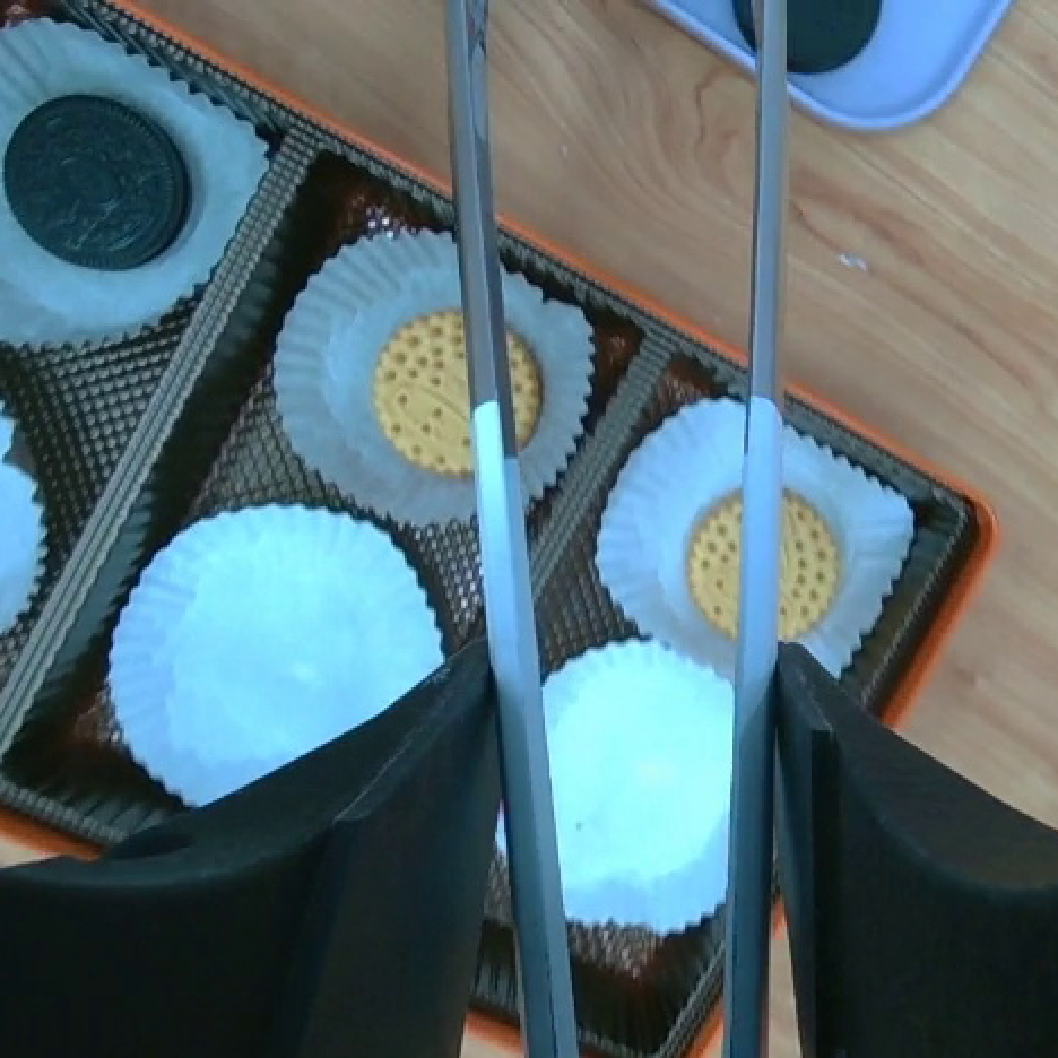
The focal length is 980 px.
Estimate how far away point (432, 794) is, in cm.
9.4
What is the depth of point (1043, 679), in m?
0.336
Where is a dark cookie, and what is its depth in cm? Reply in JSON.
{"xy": [96, 163], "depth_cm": 26.6}
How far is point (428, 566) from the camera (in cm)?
28.7
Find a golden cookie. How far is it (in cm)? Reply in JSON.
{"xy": [421, 394], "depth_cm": 28.3}
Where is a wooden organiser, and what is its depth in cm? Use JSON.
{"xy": [148, 423], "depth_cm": 24.7}
